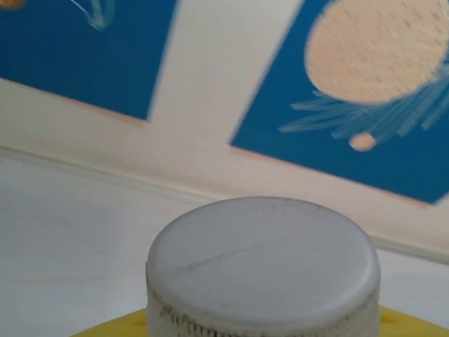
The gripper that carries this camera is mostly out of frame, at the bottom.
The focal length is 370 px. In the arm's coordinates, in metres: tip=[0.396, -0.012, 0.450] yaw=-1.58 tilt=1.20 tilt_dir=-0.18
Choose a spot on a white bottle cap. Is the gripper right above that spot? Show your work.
White bottle cap: pixel (264, 283)
Going straight down, the gripper lands at: (263, 320)
Offset right in the image ≈ -0.015 m
Offset up in the image ≈ -0.007 m (as if seen from straight overhead; perspective puts the point's pixel above the landing spot)
Image right, in the arm's axes = (cos(yaw), sin(yaw)) = (cos(-1.58), sin(-1.58)) = (-0.009, -1.000)
Image up, in the arm's axes = (-sin(yaw), cos(yaw)) = (1.000, -0.009)
Move = offset right × image right + offset up × image up = -0.015 × (-0.009, -1.000) + (-0.007) × (1.000, -0.009) = (-0.007, 0.015) m
Goal = tip + move = (0.396, -0.012) + (-0.007, 0.015) = (0.389, 0.003) m
Length of the move = √((-0.007)² + 0.015²) = 0.017 m
Lined up (within 0.02 m)? 0.017 < 0.02, so yes
